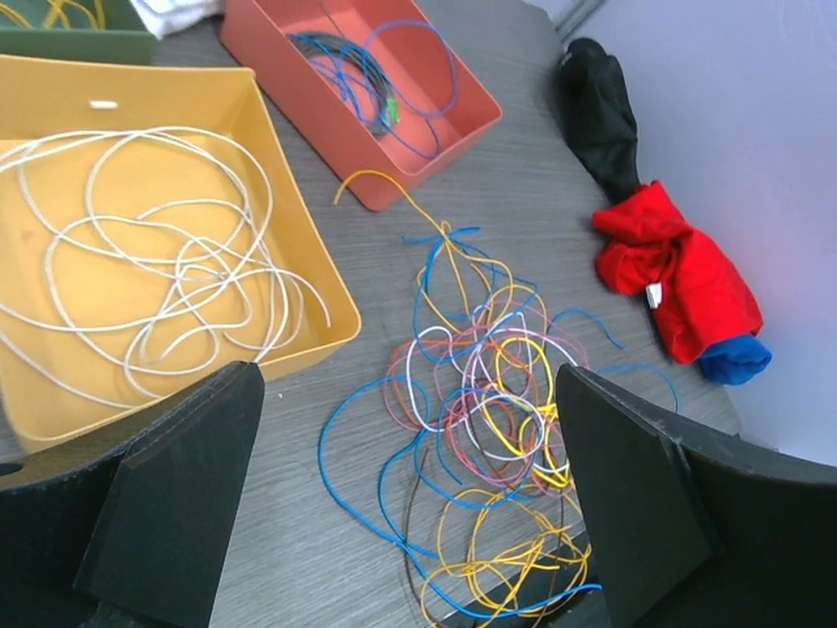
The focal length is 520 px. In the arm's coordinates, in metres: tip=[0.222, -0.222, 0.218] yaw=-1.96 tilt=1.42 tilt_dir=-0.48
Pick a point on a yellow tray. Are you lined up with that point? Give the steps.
Yellow tray: at (45, 94)
Where the gripper would land if lowered straight down: (223, 492)
Error right in the picture ≈ -0.146 m
Error up in the picture ≈ 0.191 m
Picture right, in the arm's axes = (cos(yaw), sin(yaw)) = (cos(-1.96), sin(-1.96)) = (-0.379, -0.925)
Picture up, in the arm's axes = (-sin(yaw), cos(yaw)) = (0.925, -0.379)
Move = error right × picture right + error up × picture up = -0.146 × (-0.379, -0.925) + 0.191 × (0.925, -0.379) = (0.232, 0.063) m
Target = tip + move = (0.222, -0.222) + (0.232, 0.063) = (0.454, -0.159) m
Length of the move = √(0.232² + 0.063²) = 0.240 m
Lined up (within 0.02 m)? 0.240 ≥ 0.02, so no
